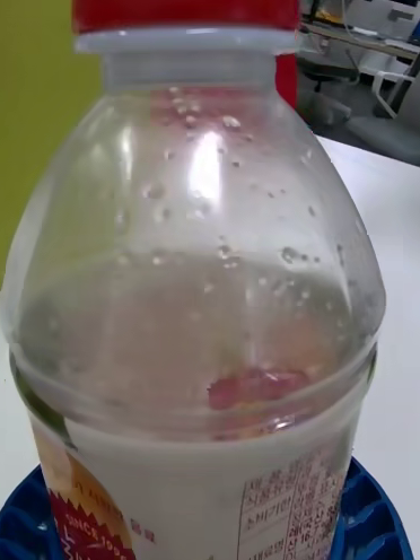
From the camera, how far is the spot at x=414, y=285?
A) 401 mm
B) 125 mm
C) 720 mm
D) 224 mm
A
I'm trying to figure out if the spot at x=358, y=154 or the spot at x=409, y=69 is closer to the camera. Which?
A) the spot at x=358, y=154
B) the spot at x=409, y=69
A
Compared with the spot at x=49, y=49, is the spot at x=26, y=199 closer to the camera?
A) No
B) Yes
A
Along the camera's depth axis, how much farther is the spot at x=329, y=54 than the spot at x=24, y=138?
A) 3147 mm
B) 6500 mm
A
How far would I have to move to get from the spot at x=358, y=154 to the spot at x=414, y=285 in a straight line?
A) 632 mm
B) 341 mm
B
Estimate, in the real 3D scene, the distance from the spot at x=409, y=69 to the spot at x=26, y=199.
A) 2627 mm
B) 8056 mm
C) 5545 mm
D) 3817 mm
A
